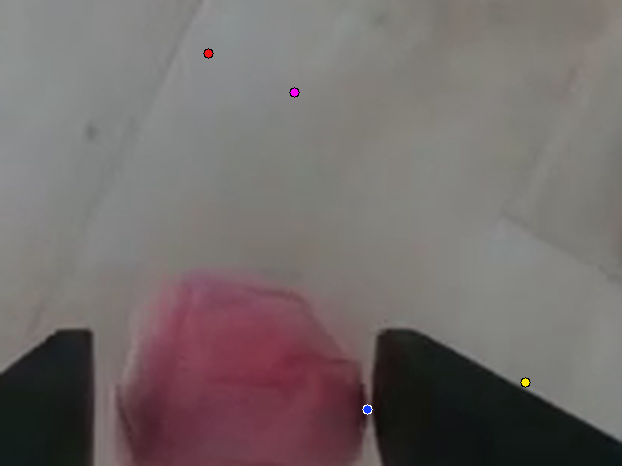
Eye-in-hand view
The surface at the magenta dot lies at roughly 13 centimeters from the camera.
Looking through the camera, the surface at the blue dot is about 12 centimeters away.
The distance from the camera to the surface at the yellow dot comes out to 13 centimeters.
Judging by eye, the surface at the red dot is 13 centimeters from the camera.
